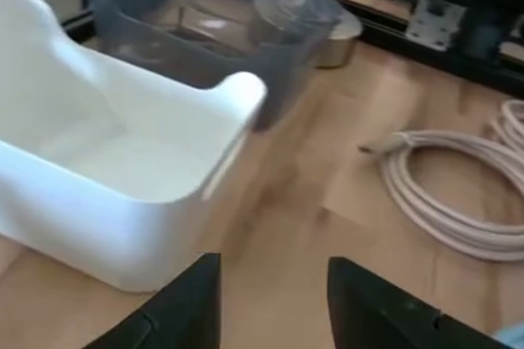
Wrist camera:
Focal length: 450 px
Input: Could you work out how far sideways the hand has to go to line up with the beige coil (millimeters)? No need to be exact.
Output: 202 millimetres to the right
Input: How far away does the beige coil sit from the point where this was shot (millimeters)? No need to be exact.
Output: 387 millimetres
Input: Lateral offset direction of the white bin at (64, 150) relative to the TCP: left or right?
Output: Left
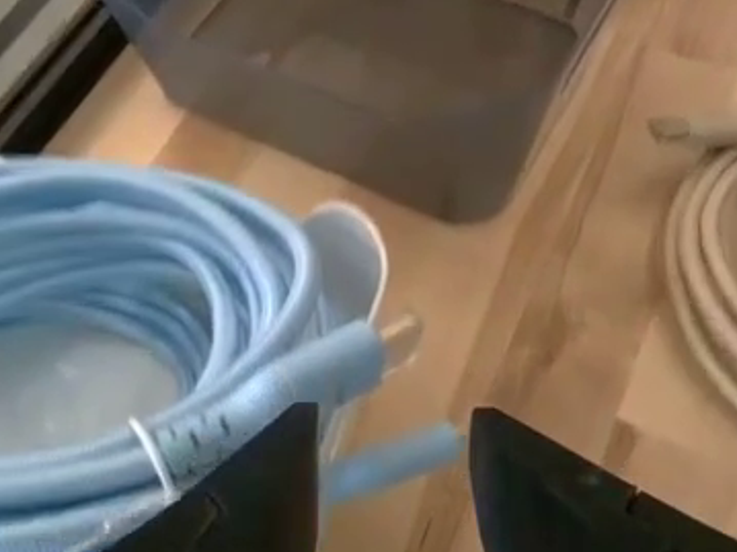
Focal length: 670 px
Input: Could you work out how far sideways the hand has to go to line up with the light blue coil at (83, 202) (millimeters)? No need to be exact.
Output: 87 millimetres to the left
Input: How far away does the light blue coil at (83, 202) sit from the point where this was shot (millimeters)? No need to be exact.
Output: 203 millimetres
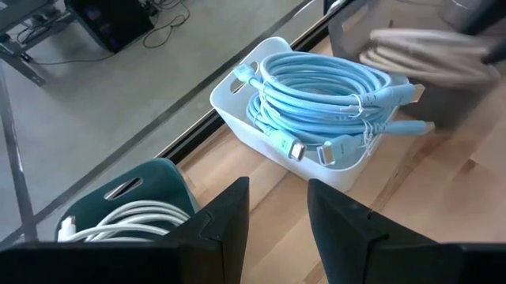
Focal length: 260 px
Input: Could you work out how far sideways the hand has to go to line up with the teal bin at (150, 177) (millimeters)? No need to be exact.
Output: 135 millimetres to the left
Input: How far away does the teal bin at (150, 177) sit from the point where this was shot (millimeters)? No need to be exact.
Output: 303 millimetres
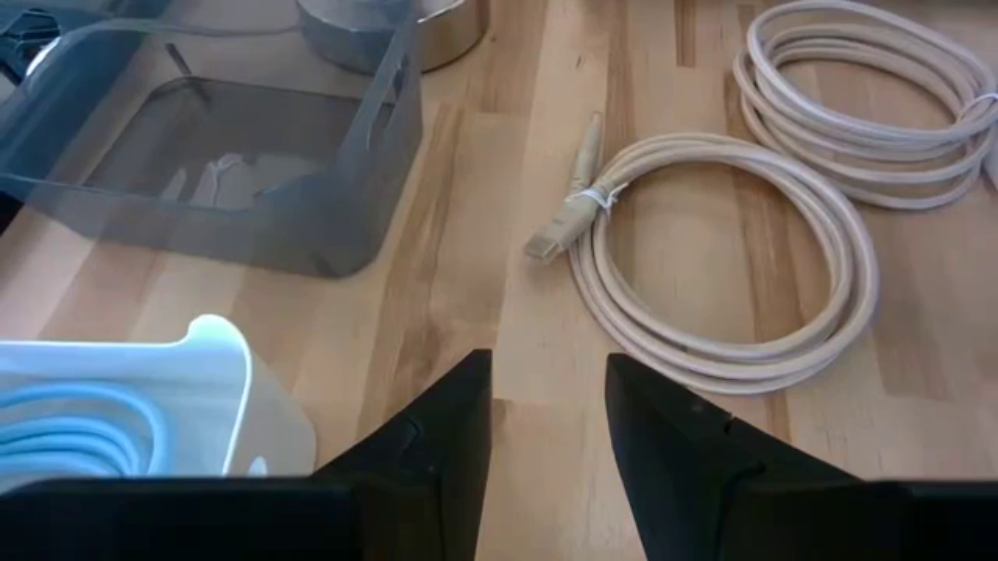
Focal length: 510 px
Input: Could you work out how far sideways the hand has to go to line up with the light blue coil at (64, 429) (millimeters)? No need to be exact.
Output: 197 millimetres to the left
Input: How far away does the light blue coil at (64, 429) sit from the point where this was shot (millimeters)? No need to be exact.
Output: 213 millimetres
